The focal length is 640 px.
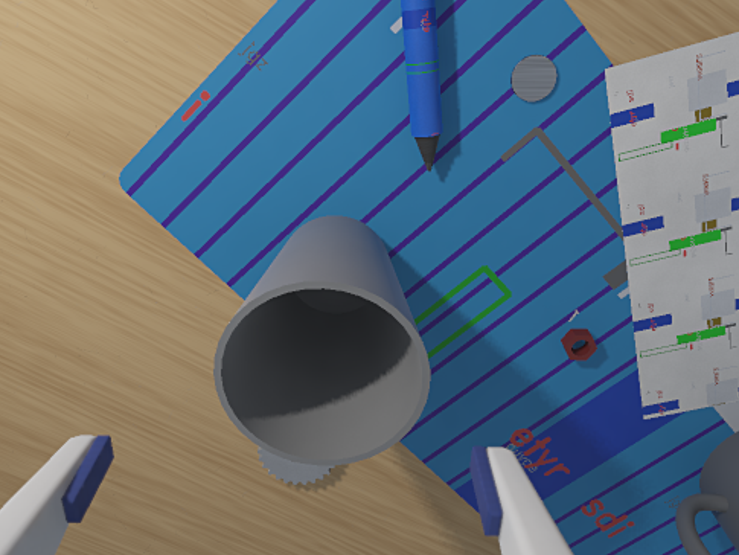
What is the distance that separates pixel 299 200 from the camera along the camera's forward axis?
339 millimetres

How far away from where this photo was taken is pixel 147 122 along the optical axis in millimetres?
323

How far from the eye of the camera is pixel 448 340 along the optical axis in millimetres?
373

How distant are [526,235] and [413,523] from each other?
21.4cm

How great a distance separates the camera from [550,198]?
0.34 m

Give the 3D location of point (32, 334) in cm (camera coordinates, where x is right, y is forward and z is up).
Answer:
(-20.1, 37.3, -3.4)

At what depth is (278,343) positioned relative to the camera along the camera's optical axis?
0.31 metres

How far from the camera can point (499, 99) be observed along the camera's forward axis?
318 millimetres

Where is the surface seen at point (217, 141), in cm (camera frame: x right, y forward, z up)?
(-7.8, 32.6, 7.0)

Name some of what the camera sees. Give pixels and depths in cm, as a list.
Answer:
- coin (534, 78): 31.2 cm
- cup (325, 351): 33.0 cm
- marker (421, 44): 29.3 cm
- nut (581, 351): 37.1 cm

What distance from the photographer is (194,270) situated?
356 mm

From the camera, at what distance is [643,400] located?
1.276 feet

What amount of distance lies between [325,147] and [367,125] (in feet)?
0.08
